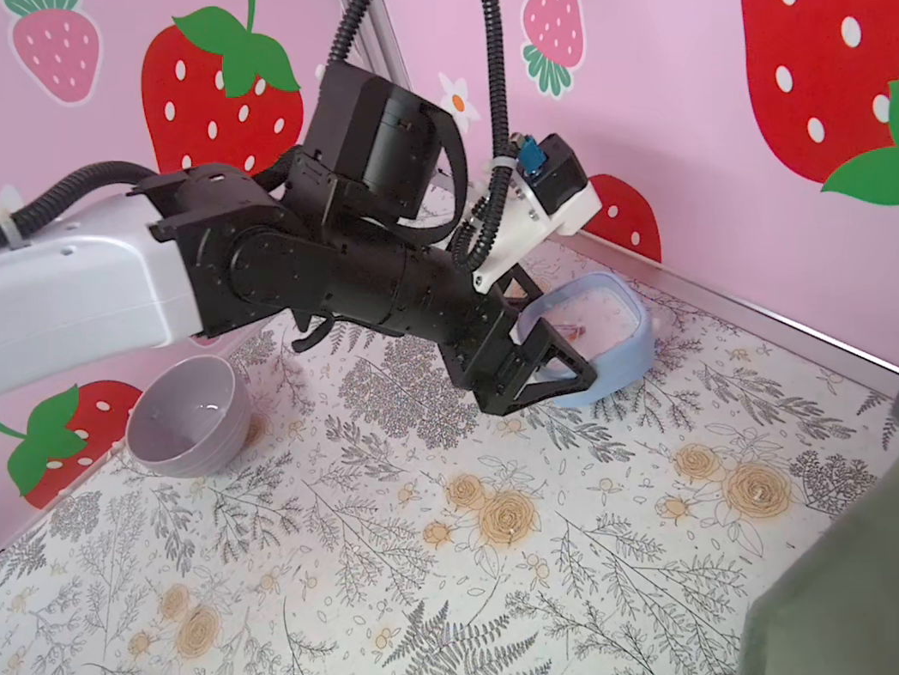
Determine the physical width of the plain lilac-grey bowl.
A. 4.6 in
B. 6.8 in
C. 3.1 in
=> A. 4.6 in
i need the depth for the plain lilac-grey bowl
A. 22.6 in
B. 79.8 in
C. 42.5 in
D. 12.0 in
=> A. 22.6 in
